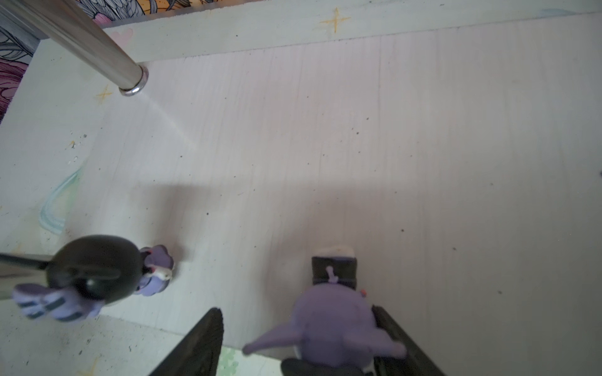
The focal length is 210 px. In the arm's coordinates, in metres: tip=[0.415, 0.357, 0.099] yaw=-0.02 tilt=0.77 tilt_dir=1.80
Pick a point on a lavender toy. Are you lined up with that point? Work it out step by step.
Lavender toy: at (331, 331)
Going straight down, the gripper lands at: (293, 319)
Gap right in the image: about 0.019 m
Gap up in the image: about 0.001 m
Image right, in the arm's axes = (cos(yaw), sin(yaw)) = (cos(-0.02), sin(-0.02)) = (1.000, -0.020)
Image up, in the arm's axes = (-sin(yaw), cos(yaw)) = (0.020, 1.000)
Move = gap right * image right + gap up * image up = 0.019 * (1.000, -0.020) + 0.001 * (0.020, 1.000) = (0.019, 0.001) m
Goal = tip + move = (0.415, 0.357) + (0.019, 0.001) = (0.434, 0.358) m
Length of the move = sqrt(0.019^2 + 0.001^2) = 0.019 m
Lined up (within 0.02 m)? 0.019 < 0.02, so yes
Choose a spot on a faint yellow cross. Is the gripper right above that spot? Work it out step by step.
Faint yellow cross: at (335, 20)
Going straight down, the gripper lands at: (293, 319)
Gap right in the image: about 0.029 m
Gap up in the image: about 0.279 m
Image right, in the arm's axes = (cos(yaw), sin(yaw)) = (cos(-0.02), sin(-0.02)) = (1.000, -0.020)
Image up, in the arm's axes = (-sin(yaw), cos(yaw)) = (0.020, 1.000)
Move = gap right * image right + gap up * image up = 0.029 * (1.000, -0.020) + 0.279 * (0.020, 1.000) = (0.035, 0.278) m
Goal = tip + move = (0.415, 0.357) + (0.035, 0.278) = (0.450, 0.635) m
Length of the move = sqrt(0.035^2 + 0.278^2) = 0.280 m
Lined up (within 0.02 m)? 0.280 >= 0.02, so no
